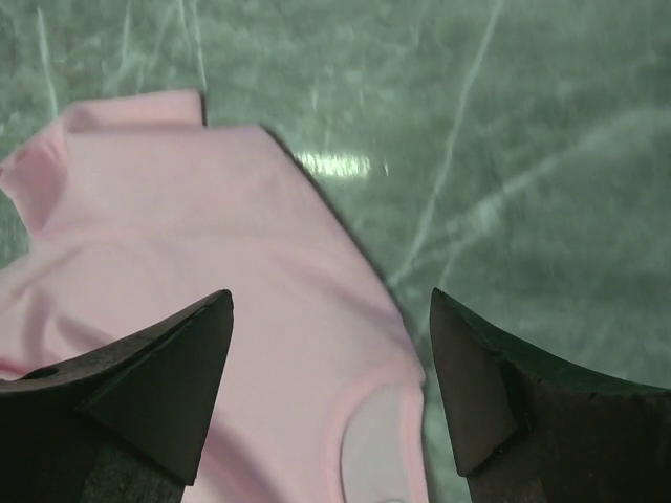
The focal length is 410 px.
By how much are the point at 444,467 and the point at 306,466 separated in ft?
0.27

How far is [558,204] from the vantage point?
0.643 ft

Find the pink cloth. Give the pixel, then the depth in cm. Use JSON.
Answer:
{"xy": [189, 241], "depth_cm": 24.8}

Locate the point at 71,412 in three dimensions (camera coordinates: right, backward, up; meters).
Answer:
(-0.042, -0.063, -0.025)

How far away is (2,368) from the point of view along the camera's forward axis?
0.981ft

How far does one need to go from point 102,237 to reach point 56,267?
0.05 metres

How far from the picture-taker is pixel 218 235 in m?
0.24

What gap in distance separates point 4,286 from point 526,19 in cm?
36.7

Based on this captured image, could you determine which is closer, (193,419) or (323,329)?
(193,419)

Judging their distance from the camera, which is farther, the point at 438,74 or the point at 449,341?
the point at 438,74

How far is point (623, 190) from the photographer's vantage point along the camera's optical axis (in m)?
0.19

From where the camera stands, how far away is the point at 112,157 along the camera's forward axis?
0.25 meters

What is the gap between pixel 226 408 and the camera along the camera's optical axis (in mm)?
260

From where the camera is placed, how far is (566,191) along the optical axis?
0.19 m

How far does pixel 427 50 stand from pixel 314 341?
16.5 cm

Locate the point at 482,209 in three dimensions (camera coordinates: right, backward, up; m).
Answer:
(0.069, -0.205, 0.020)

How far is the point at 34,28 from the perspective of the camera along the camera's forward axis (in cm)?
25.2

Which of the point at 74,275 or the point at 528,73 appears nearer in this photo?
the point at 528,73
